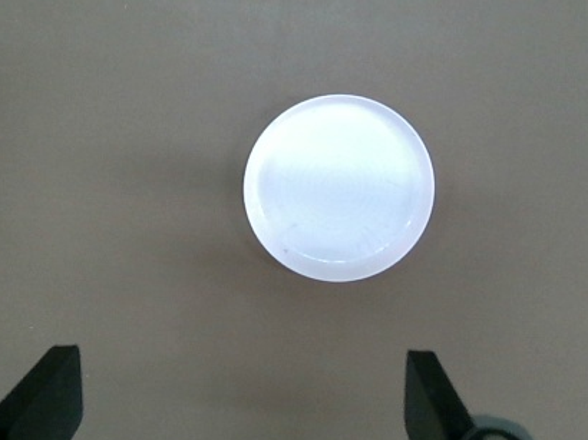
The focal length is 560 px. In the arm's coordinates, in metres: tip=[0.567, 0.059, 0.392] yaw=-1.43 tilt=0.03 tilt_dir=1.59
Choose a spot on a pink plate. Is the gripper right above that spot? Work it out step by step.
Pink plate: pixel (339, 185)
Where the gripper would land: (281, 178)
Offset right in the image ~ 0.056 m
Offset up in the image ~ -0.008 m
Image right, in the arm's axes = (cos(yaw), sin(yaw)) = (cos(-1.43), sin(-1.43)) = (0.140, -0.990)
Image up, in the arm's axes = (-sin(yaw), cos(yaw)) = (0.990, 0.140)
Move = offset right * image right + offset up * image up = 0.056 * (0.140, -0.990) + (-0.008) * (0.990, 0.140) = (0.000, -0.057) m
Goal = tip + move = (0.567, 0.059) + (0.000, -0.057) = (0.567, 0.002) m
Length of the move = sqrt(0.000**2 + (-0.057)**2) = 0.057 m
Lined up (within 0.02 m)? 0.057 >= 0.02, so no
